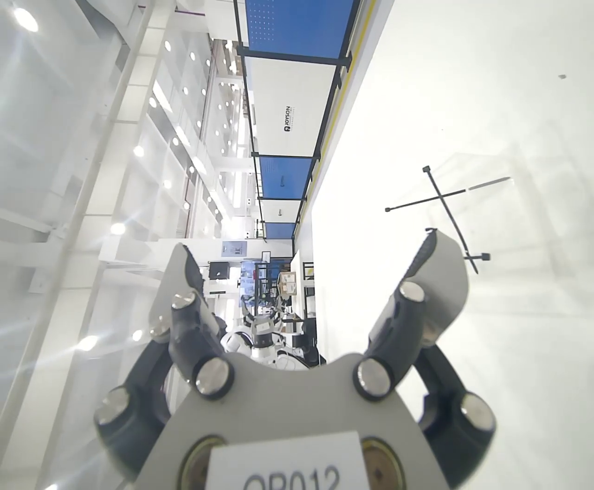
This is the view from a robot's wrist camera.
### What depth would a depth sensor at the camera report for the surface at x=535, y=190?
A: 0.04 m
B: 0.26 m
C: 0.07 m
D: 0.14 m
D

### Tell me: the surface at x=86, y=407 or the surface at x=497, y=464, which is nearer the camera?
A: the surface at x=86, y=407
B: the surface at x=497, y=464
B

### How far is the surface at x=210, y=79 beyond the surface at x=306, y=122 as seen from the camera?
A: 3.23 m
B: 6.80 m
A

